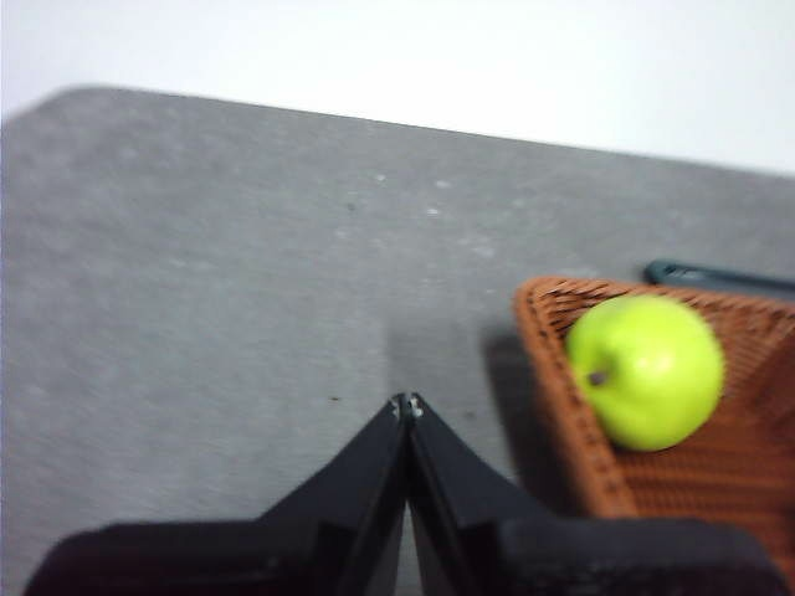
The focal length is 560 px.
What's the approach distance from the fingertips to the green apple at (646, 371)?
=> 11.3 centimetres
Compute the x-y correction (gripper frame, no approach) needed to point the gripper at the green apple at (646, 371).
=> Right by 10.2 centimetres / down by 4.4 centimetres
